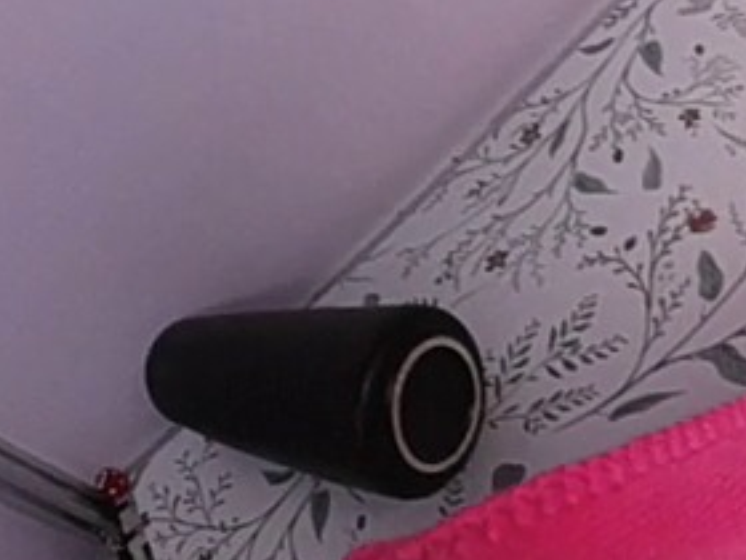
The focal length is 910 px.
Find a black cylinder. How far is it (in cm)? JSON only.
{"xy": [361, 398], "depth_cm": 40.7}
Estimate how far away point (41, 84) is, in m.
0.490
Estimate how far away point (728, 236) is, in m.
0.444
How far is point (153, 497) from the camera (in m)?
0.582
